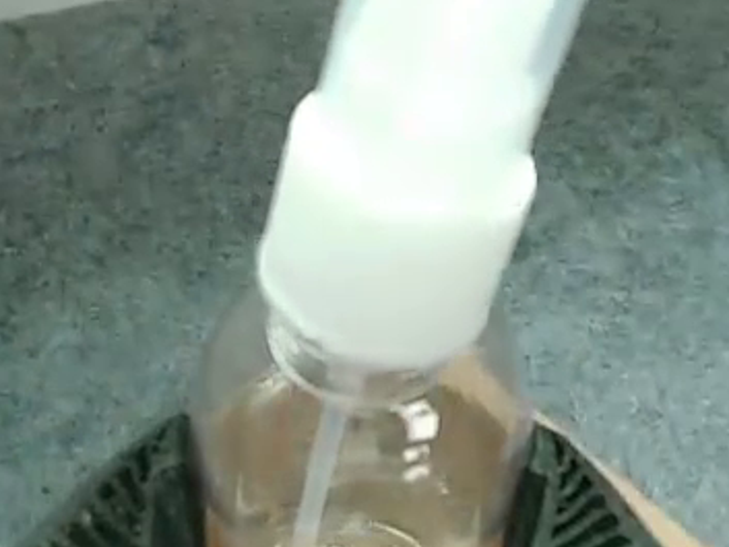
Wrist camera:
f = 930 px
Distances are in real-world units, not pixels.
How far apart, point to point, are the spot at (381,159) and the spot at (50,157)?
7.4 in

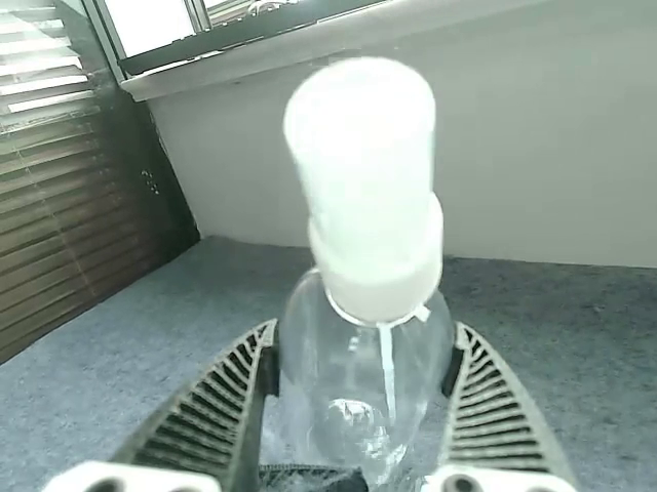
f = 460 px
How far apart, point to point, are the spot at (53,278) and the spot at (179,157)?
9.8 in

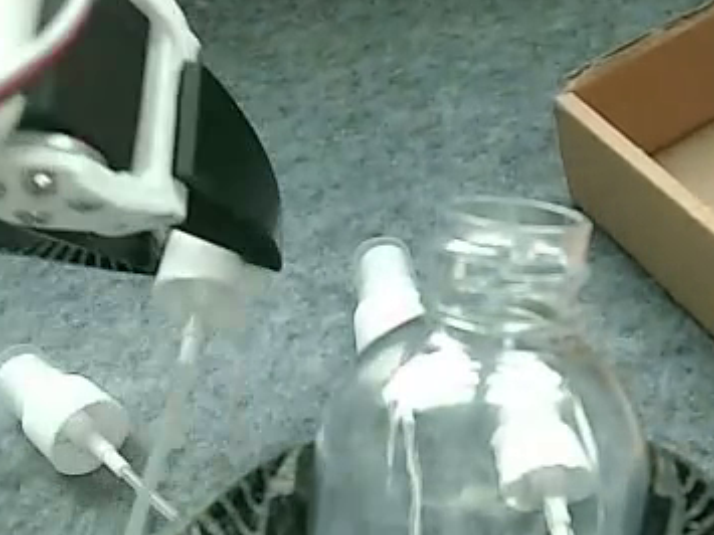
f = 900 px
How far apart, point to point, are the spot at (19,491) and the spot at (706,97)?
9.0 in

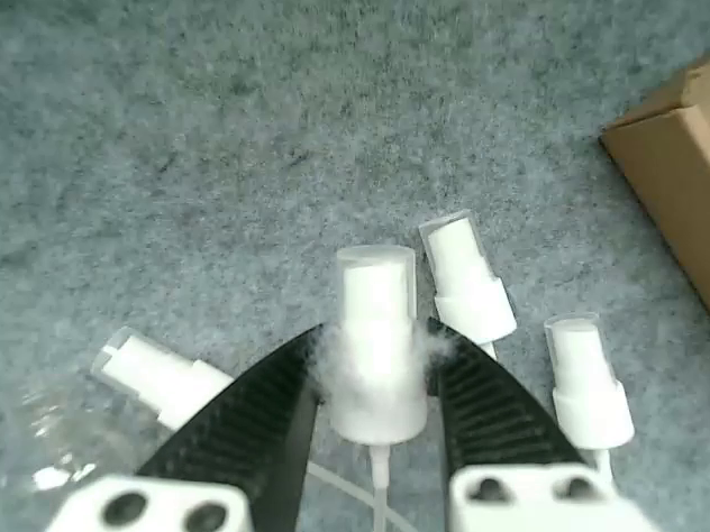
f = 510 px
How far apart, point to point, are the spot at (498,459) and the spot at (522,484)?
0.4 in

